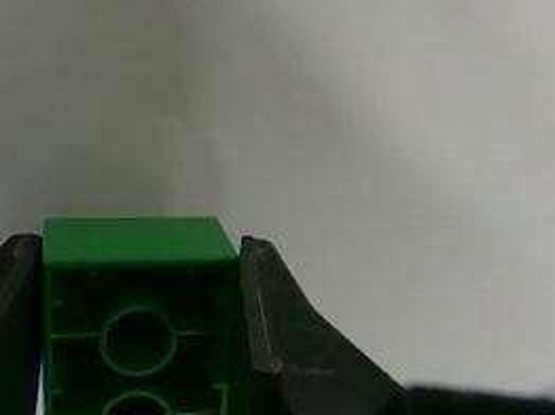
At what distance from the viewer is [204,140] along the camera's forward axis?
0.548 feet

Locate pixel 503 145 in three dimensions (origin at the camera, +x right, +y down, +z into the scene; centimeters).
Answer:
(5.0, -1.4, 19.5)

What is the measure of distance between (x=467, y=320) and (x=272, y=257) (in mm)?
93

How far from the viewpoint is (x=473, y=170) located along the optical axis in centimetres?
19.5

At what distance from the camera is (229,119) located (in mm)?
167

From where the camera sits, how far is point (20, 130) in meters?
0.15

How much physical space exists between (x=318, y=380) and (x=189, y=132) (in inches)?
3.44

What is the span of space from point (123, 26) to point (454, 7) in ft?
0.23

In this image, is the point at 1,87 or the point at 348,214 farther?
the point at 348,214

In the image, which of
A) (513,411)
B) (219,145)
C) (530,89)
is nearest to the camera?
(513,411)

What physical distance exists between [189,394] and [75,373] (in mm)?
19

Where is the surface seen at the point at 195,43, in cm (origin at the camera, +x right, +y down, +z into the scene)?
(-1.6, -3.1, 15.8)

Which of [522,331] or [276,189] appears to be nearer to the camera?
[276,189]

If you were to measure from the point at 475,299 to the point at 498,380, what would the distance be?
0.091 ft

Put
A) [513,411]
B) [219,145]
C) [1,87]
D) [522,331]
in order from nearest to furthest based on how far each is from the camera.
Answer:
1. [513,411]
2. [1,87]
3. [219,145]
4. [522,331]

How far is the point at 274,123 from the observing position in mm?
171

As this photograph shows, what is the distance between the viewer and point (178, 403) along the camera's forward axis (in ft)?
0.44

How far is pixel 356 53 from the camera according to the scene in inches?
6.77

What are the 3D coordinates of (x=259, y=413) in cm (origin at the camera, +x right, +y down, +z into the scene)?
(-0.2, 1.8, 7.6)

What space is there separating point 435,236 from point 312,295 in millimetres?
32

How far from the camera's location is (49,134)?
155 millimetres

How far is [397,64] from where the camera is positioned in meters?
0.18

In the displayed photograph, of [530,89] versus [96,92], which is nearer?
[96,92]
